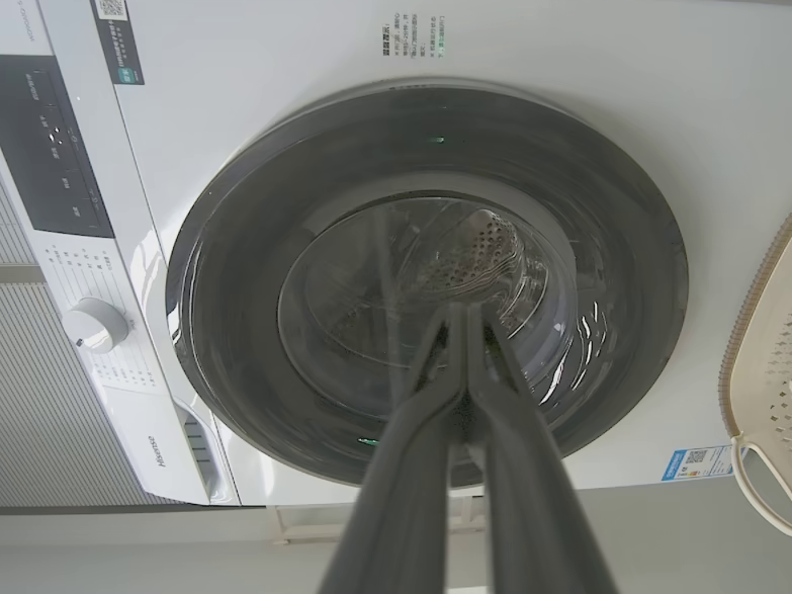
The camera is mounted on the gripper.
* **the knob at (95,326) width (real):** 4.9 centimeters
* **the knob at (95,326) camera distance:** 47.0 centimeters
